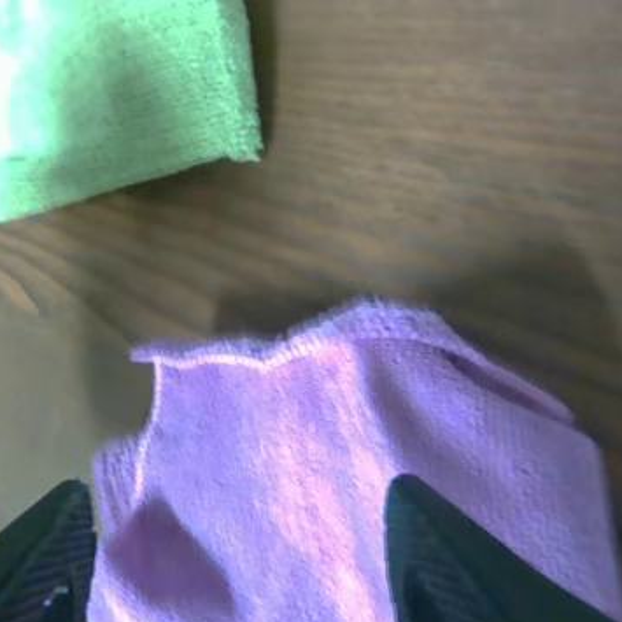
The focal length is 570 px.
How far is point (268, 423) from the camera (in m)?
0.172
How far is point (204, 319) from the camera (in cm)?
23.8
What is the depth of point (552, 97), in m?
0.179
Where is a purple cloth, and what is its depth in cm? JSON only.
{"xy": [358, 402], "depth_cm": 14.5}
